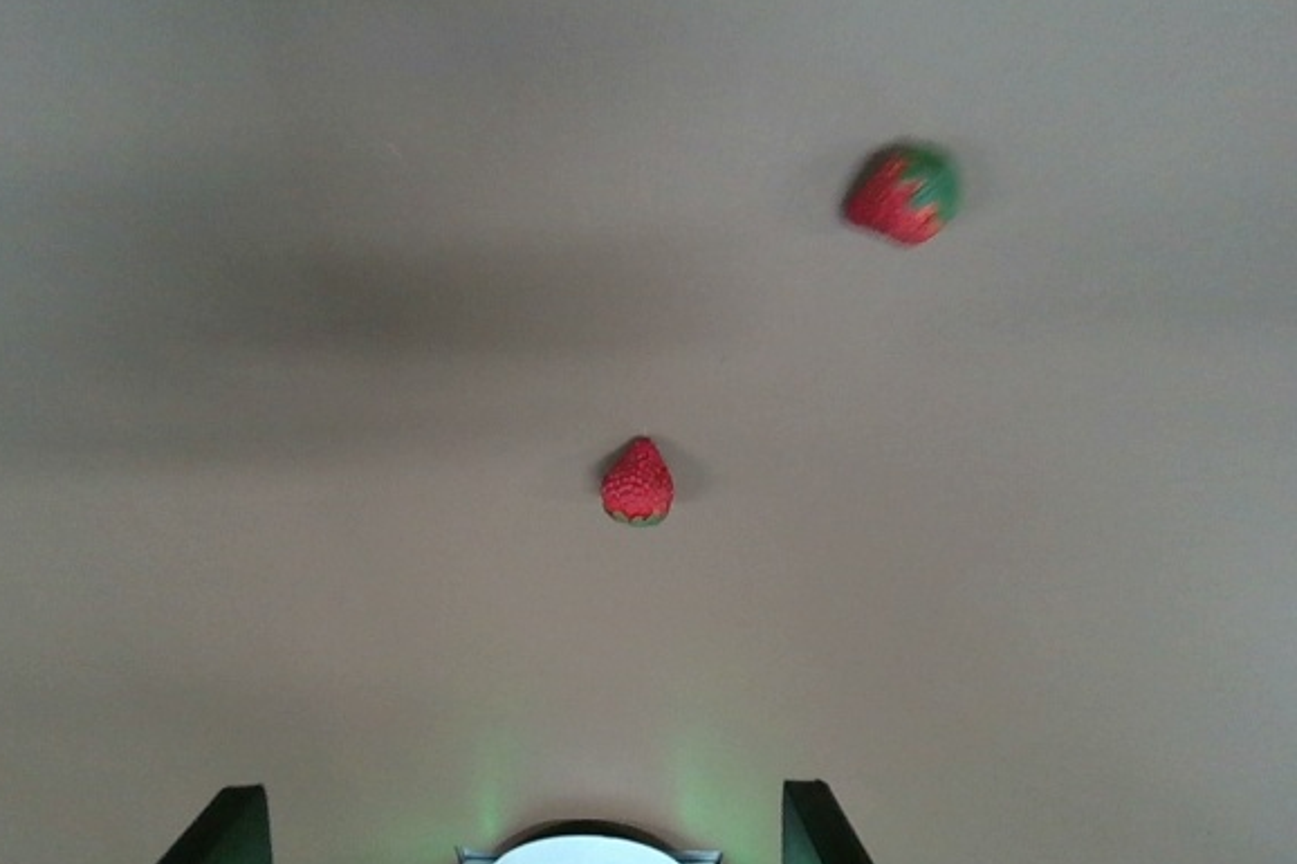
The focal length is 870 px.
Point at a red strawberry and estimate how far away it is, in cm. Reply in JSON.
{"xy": [636, 485], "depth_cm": 37.9}
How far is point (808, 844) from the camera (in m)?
0.128
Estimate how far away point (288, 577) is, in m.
0.452
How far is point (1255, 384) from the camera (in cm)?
35.6
